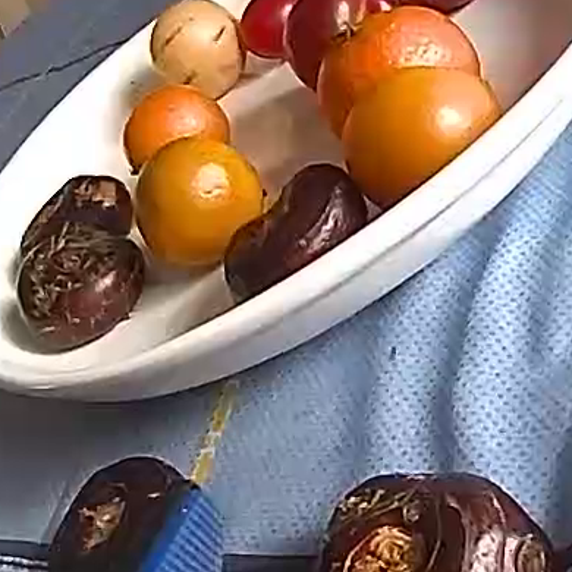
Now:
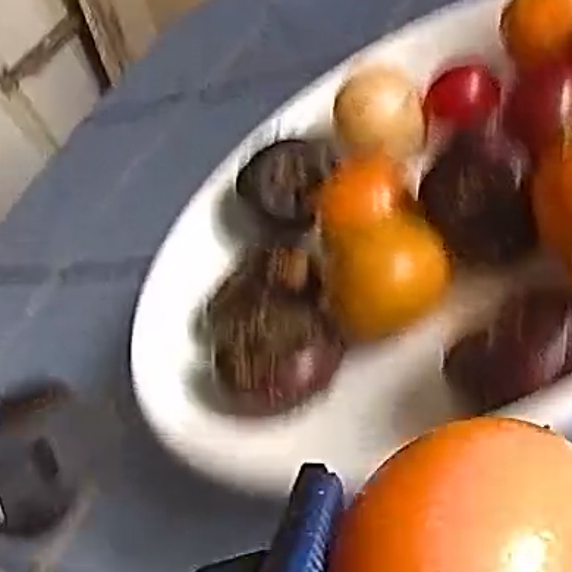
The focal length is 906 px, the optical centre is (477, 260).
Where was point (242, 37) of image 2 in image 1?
[96, 10]
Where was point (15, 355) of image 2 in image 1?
out of view
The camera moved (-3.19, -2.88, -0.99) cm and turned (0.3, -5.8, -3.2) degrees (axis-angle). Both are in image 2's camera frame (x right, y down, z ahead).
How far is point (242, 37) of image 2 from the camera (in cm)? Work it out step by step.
In image 1: (96, 10)
Lens distortion: too large to triangulate
Depth ≈ 63.7 cm
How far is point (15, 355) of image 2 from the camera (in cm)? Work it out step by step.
In image 1: out of view, so can't triangulate
Depth ≈ 43.3 cm
